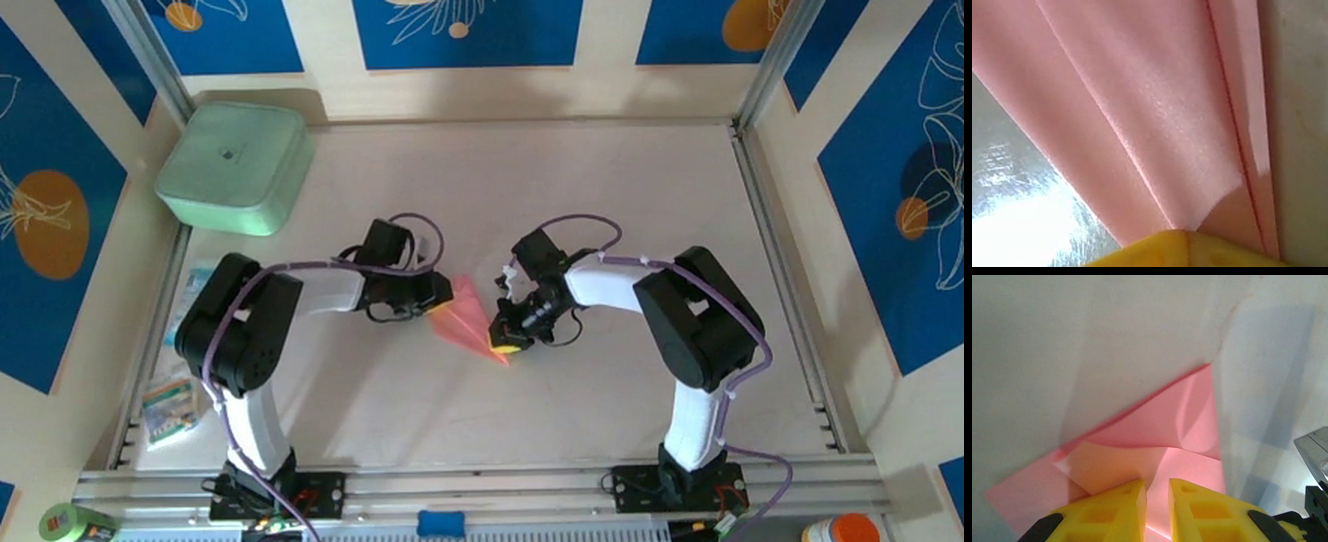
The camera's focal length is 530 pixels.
**How far off is the pink paper sheet at pixel (1068,13) from whoever took this picture? Answer in a sentence.**
The distance from the camera to the pink paper sheet at pixel (1068,13) is 84 mm.

**Depth-wise, which is further back, the spot at pixel (1181,201) or the spot at pixel (1274,60)? Answer in a sentence.**
Given the spot at pixel (1181,201) and the spot at pixel (1274,60), the farther one from the lens is the spot at pixel (1181,201).

**Taking 37 mm as the threshold, is the spot at pixel (1310,211) beyond it from the camera?**
yes

**Kindly provide the distance between the pink paper sheet at pixel (1068,13) and the spot at pixel (1315,66). Answer in a sentence.**
The Euclidean distance from the pink paper sheet at pixel (1068,13) to the spot at pixel (1315,66) measures 42 mm.

**What's the distance to the spot at pixel (1282,196) from the camera position? Answer in a sentence.**
From the viewpoint of this photo, the spot at pixel (1282,196) is 74 mm away.

**Estimate the distance between the camera and the spot at pixel (1315,66). Answer in a sentence.**
Seen from the camera, the spot at pixel (1315,66) lies at a depth of 59 mm.

**distance camera the spot at pixel (1256,17)
Answer in a sentence.**
Looking through the camera, the spot at pixel (1256,17) is about 60 mm away.

